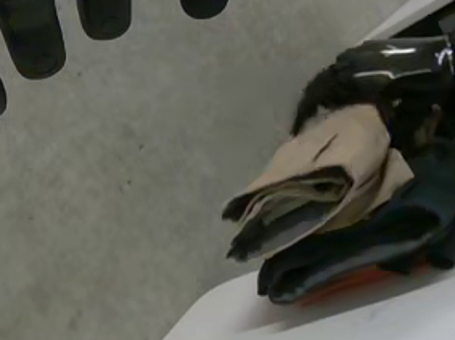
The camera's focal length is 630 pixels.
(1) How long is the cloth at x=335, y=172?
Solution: The length of the cloth at x=335, y=172 is about 17.3 cm.
